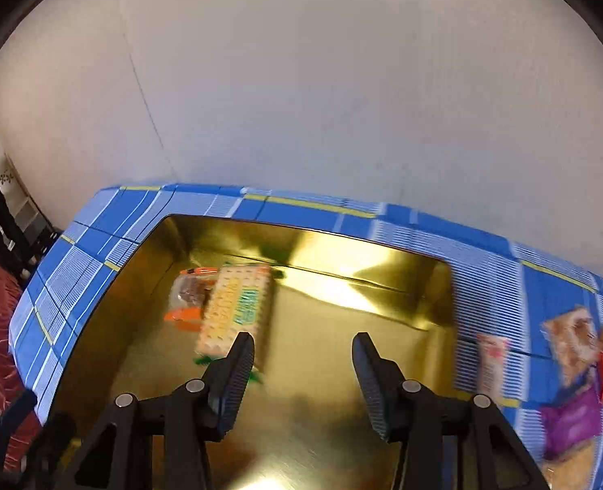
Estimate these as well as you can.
Is a pink snack packet visible?
Yes
